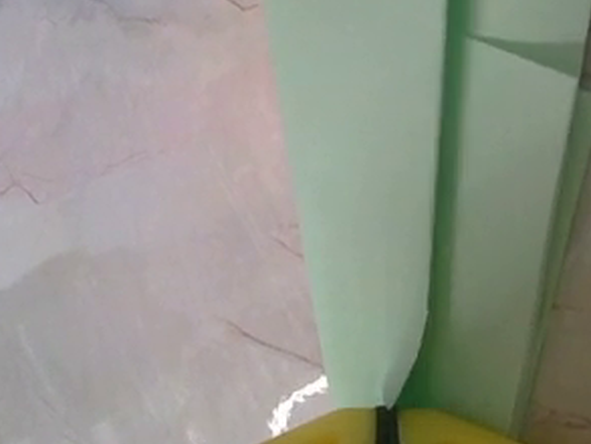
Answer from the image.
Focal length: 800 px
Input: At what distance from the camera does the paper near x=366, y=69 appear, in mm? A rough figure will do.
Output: Approximately 88 mm
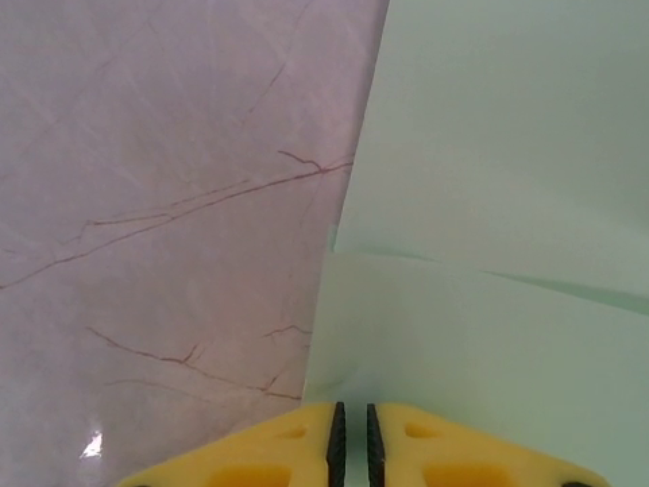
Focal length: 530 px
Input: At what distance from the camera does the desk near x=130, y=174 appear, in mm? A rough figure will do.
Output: Approximately 84 mm
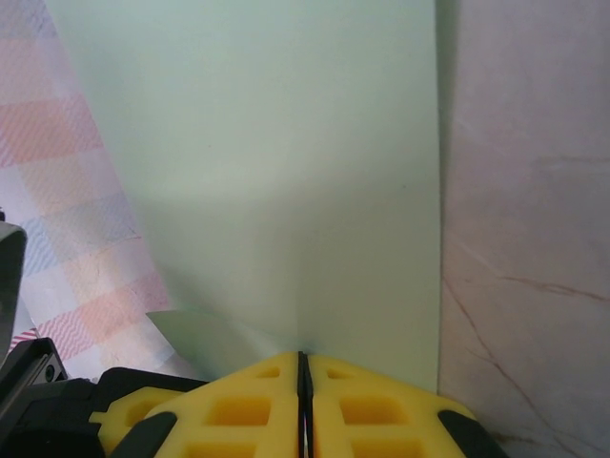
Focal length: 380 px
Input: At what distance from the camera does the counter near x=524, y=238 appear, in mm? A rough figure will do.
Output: Approximately 49 mm
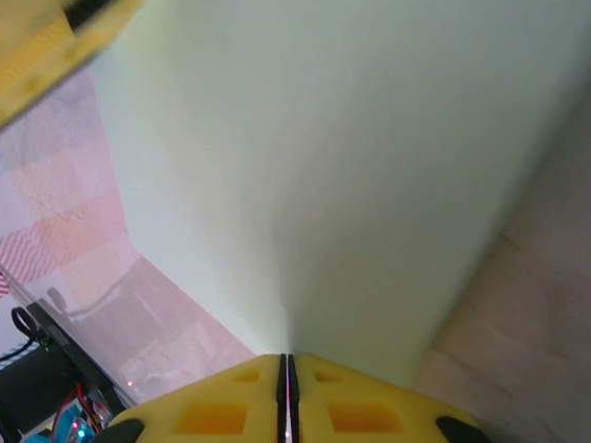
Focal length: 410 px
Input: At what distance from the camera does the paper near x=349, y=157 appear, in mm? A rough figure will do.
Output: Approximately 57 mm
